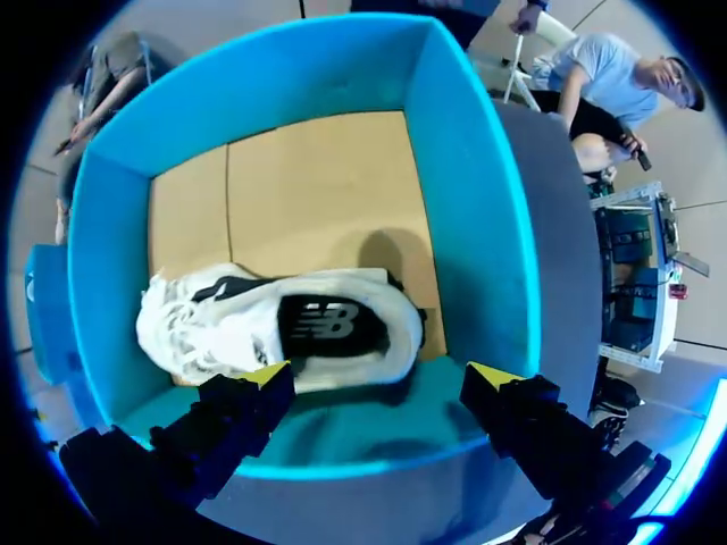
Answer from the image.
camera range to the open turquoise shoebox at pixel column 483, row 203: 13.3 centimeters
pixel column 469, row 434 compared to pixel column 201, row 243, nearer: pixel column 469, row 434
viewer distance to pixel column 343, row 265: 23.0 centimeters
